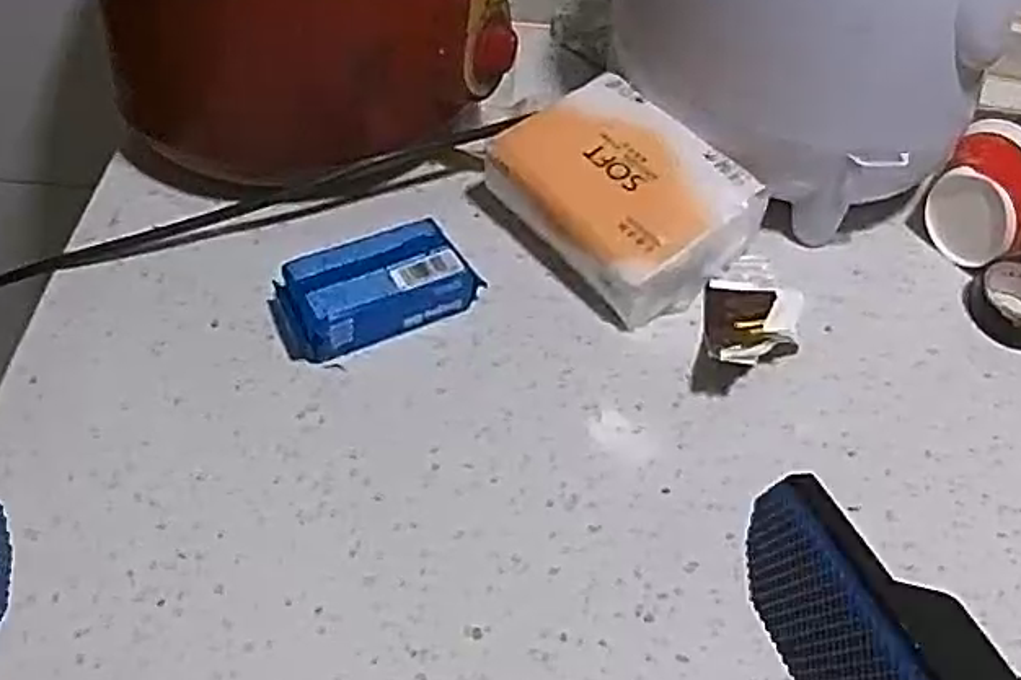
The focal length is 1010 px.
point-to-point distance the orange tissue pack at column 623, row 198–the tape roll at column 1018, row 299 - 21 cm
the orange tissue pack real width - 11 cm
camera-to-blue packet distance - 43 cm
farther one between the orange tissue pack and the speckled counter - the orange tissue pack
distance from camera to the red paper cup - 45 cm
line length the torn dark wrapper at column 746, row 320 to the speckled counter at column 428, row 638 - 21 cm
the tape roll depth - 43 cm
